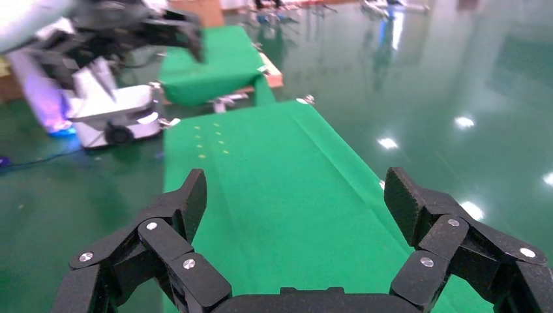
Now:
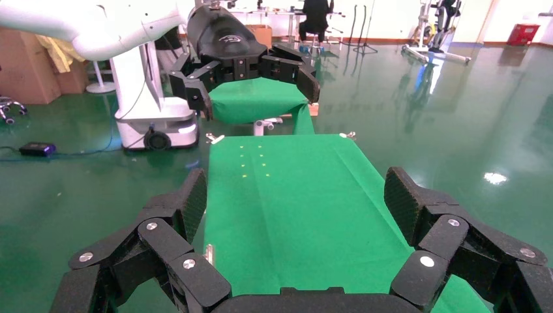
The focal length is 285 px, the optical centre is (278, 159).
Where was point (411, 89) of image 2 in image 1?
[375, 46]
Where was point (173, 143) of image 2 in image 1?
[136, 135]
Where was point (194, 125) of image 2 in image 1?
[156, 113]
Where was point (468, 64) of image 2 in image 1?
[427, 14]
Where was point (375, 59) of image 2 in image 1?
[336, 20]
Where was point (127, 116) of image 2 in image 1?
[80, 114]
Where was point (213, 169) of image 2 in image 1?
[169, 154]
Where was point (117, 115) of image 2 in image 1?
[69, 114]
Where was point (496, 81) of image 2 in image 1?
[457, 27]
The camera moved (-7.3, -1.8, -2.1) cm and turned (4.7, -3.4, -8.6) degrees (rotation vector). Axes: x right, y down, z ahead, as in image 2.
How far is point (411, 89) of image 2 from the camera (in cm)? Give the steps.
Same point in image 1: (375, 46)
Lens distortion: small
Without the rotation = (375, 46) rotated by (-4.7, 3.4, 8.6) degrees = (406, 87)
Parallax in x = 406 - 411 = -5 px, too small to triangulate
Estimated depth ≈ 284.7 cm
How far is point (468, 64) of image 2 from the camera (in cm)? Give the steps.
Same point in image 1: (427, 14)
Lens distortion: small
Without the rotation = (427, 14) rotated by (-4.7, 3.4, 8.6) degrees = (462, 63)
Parallax in x = 462 - 468 = -6 px, too small to triangulate
Estimated depth ≈ 359.8 cm
